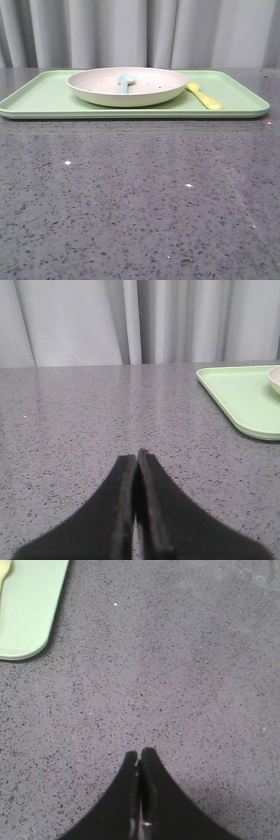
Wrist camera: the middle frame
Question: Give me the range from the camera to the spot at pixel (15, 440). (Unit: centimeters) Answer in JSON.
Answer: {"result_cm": 32.7}

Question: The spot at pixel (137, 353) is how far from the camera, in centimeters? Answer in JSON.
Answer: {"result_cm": 61.7}

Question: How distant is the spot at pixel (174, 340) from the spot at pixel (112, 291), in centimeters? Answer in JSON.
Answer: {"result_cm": 16.7}

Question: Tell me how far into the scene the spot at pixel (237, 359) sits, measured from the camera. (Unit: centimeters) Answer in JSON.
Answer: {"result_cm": 65.2}

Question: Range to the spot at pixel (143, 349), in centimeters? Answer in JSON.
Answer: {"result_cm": 63.2}

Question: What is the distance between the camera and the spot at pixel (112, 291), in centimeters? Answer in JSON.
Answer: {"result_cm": 57.0}

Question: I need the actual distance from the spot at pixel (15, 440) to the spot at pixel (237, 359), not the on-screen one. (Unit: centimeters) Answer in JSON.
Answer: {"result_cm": 51.3}

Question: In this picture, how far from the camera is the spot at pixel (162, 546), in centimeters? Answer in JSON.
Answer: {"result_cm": 6.2}

